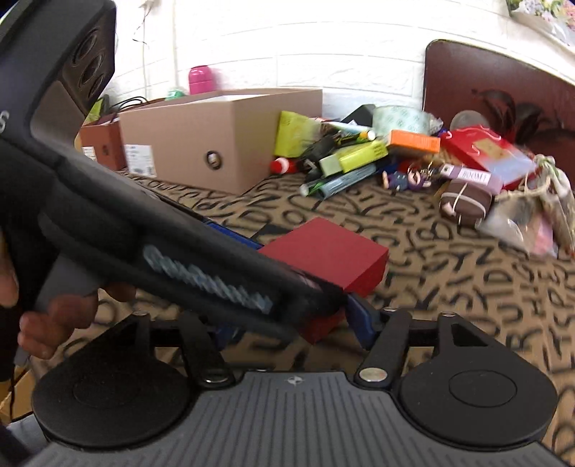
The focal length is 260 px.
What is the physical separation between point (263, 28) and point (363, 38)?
9.10 inches

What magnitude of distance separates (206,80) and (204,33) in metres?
0.15

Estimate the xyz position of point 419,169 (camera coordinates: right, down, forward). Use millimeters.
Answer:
(175, -89, 340)

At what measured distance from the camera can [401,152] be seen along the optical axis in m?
0.33

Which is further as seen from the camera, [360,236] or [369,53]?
[369,53]

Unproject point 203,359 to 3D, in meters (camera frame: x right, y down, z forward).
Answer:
(-0.024, 0.034, 0.064)

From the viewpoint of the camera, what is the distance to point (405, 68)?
42.3cm

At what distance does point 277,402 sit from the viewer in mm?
49

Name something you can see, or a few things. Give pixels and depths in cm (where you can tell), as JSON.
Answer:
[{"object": "orange box", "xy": [413, 141], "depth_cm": 29.6}, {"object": "open cardboard box", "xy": [223, 137], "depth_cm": 29.4}, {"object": "tape roll", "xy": [403, 120], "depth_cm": 31.9}, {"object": "clear bag", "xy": [528, 212]}, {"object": "brown pouch", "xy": [465, 203], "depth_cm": 25.5}, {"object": "red packet", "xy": [485, 151], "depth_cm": 29.3}]

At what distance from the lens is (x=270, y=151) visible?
36.7 centimetres

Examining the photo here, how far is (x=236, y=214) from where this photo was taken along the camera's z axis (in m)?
0.29

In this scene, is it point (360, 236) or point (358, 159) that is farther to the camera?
point (358, 159)

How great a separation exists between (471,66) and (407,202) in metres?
0.33

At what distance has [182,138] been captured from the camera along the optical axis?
12.60 inches

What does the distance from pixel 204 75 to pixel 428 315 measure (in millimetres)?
668

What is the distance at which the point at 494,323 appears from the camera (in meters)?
0.15

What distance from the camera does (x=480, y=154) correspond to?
290mm

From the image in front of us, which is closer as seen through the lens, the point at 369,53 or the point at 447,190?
the point at 447,190
